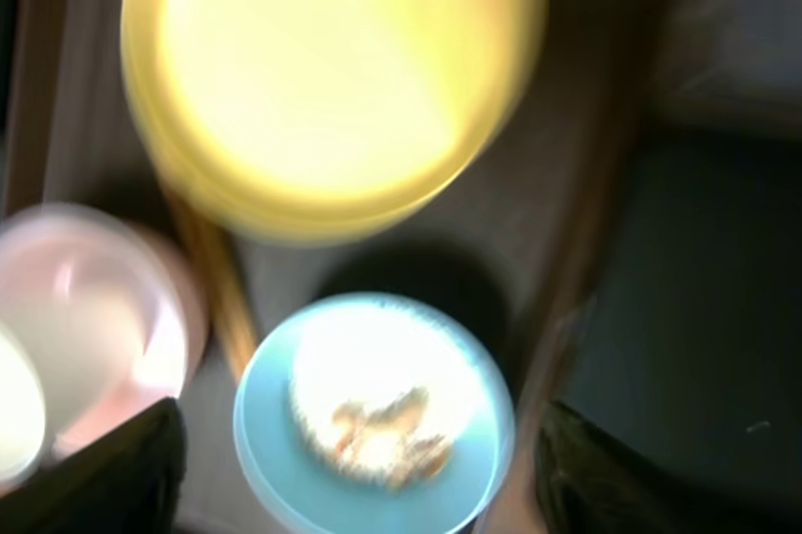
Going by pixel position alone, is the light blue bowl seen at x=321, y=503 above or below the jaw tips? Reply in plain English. The light blue bowl seen at x=321, y=503 appears below the jaw tips in the photo.
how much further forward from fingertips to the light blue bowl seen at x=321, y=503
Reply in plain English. The remaining forward travel before the fingers are even with the light blue bowl seen at x=321, y=503 is 10.6 centimetres.
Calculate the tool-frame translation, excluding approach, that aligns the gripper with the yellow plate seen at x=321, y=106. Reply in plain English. The in-plane displacement from the gripper axis to the yellow plate seen at x=321, y=106 amounts to 1.8 centimetres to the left and 4.4 centimetres up.
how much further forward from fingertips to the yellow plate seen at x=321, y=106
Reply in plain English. The remaining forward travel before the fingers are even with the yellow plate seen at x=321, y=106 is 17.5 centimetres.
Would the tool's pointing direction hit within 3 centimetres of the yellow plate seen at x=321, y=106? no
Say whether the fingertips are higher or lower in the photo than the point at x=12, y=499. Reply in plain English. The fingertips are higher in the photo.
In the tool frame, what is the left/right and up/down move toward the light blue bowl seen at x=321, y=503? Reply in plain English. Aligning the claw with the light blue bowl seen at x=321, y=503 in gripper coordinates takes 1.8 centimetres to the left and 14.8 centimetres down.
